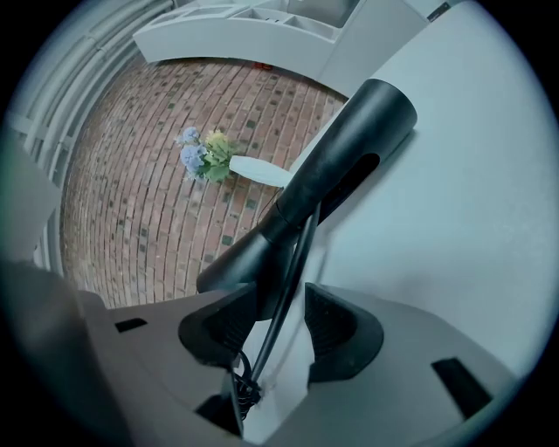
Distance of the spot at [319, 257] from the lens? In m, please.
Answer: Roughly 0.133 m.
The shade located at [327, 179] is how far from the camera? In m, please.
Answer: Roughly 0.084 m.
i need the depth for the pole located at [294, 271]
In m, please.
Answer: Roughly 0.112 m.
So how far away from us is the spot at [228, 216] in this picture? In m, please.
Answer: Roughly 0.527 m.
